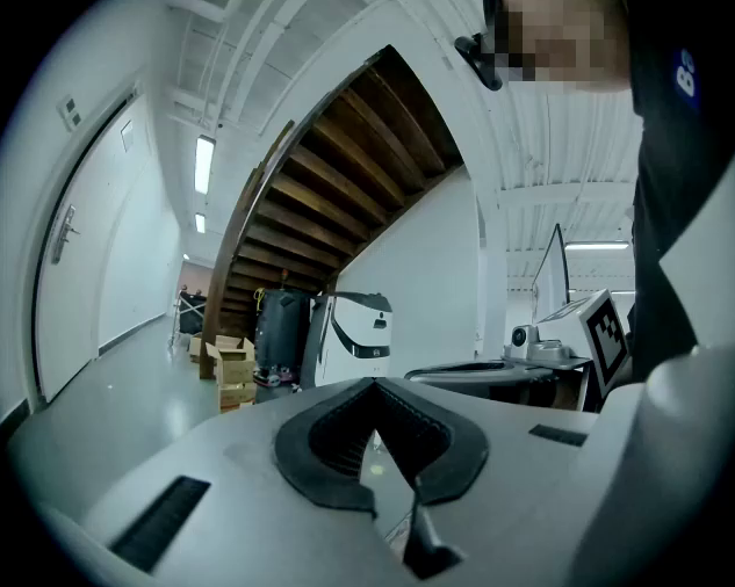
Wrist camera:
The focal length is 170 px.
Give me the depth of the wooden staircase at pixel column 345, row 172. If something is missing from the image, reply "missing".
1.37m.
